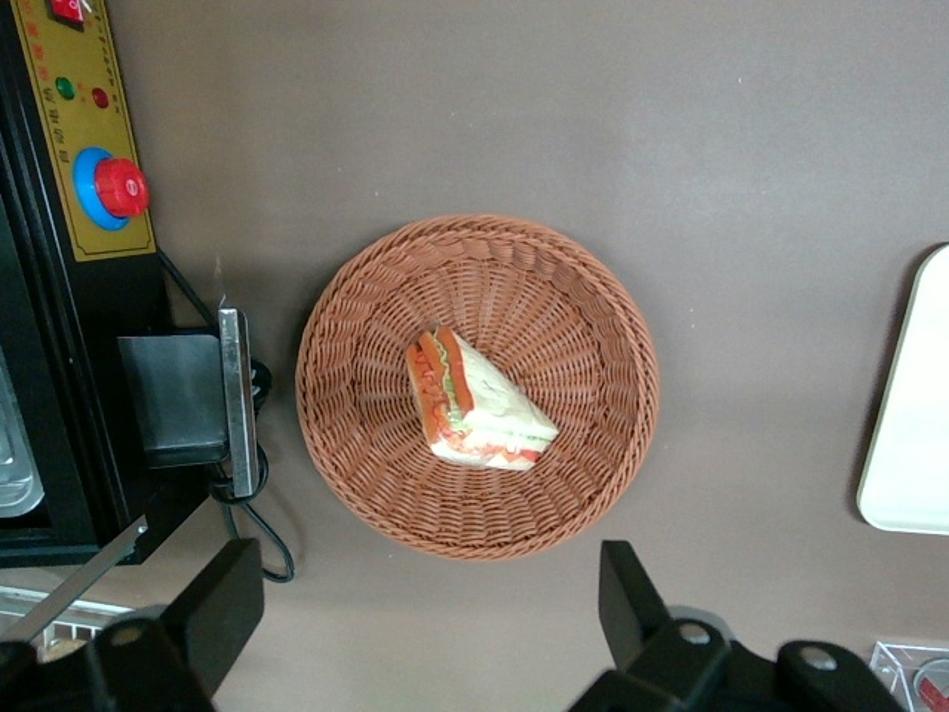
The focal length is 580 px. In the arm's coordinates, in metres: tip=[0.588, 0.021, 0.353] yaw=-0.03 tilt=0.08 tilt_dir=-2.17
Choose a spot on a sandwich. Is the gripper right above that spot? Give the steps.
Sandwich: at (475, 399)
Going straight down, the gripper lands at: (478, 334)
Error right in the picture ≈ 0.001 m
Error up in the picture ≈ -0.027 m
Picture right, in the arm's axes = (cos(yaw), sin(yaw)) = (cos(-0.03), sin(-0.03)) = (1.000, -0.030)
Picture up, in the arm's axes = (-sin(yaw), cos(yaw)) = (0.030, 1.000)
Move = error right * picture right + error up * picture up = 0.001 * (1.000, -0.030) + (-0.027) * (0.030, 1.000) = (0.000, -0.027) m
Goal = tip + move = (0.588, 0.021) + (0.000, -0.027) = (0.588, -0.006) m
Length of the move = sqrt(0.000^2 + (-0.027)^2) = 0.027 m
Lined up (within 0.02 m)? 0.027 >= 0.02, so no
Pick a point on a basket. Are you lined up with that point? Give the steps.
Basket: at (372, 297)
Going straight down, the gripper lands at: (478, 334)
Error right in the picture ≈ -0.088 m
Error up in the picture ≈ 0.032 m
Picture right, in the arm's axes = (cos(yaw), sin(yaw)) = (cos(-0.03), sin(-0.03)) = (1.000, -0.030)
Picture up, in the arm's axes = (-sin(yaw), cos(yaw)) = (0.030, 1.000)
Move = error right * picture right + error up * picture up = -0.088 * (1.000, -0.030) + 0.032 * (0.030, 1.000) = (-0.087, 0.035) m
Goal = tip + move = (0.588, 0.021) + (-0.087, 0.035) = (0.501, 0.056) m
Length of the move = sqrt((-0.087)^2 + 0.035^2) = 0.094 m
Lined up (within 0.02 m)? 0.094 >= 0.02, so no
